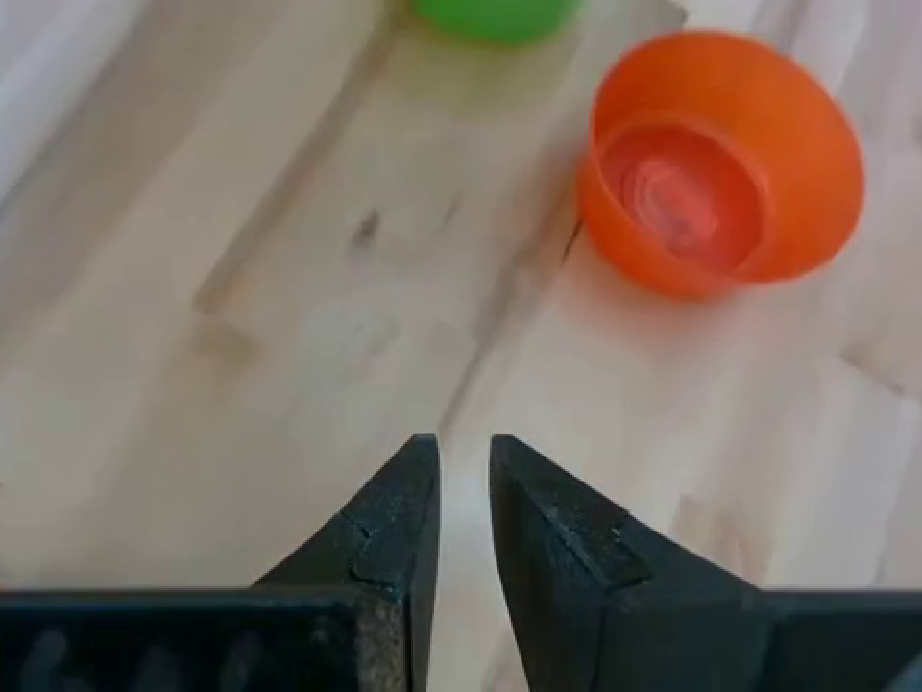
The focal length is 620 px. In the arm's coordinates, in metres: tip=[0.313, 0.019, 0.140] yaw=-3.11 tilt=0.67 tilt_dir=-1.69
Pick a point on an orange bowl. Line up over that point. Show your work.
Orange bowl: at (721, 175)
Where the gripper would land: (393, 513)
Offset right in the picture ~ 0.158 m
Offset up in the picture ~ 0.157 m
Picture right, in the arm's axes = (cos(yaw), sin(yaw)) = (cos(-3.11), sin(-3.11)) = (-1.000, -0.032)
Picture up, in the arm's axes = (-sin(yaw), cos(yaw)) = (0.032, -1.000)
Move = offset right * picture right + offset up * picture up = 0.158 * (-1.000, -0.032) + 0.157 * (0.032, -1.000) = (-0.153, -0.162) m
New position = tip + move = (0.313, 0.019) + (-0.153, -0.162) = (0.160, -0.143) m
Distance to move = sqrt((-0.153)**2 + (-0.162)**2) = 0.223 m
Lined up already (within 0.02 m)? 0.223 >= 0.02, so no
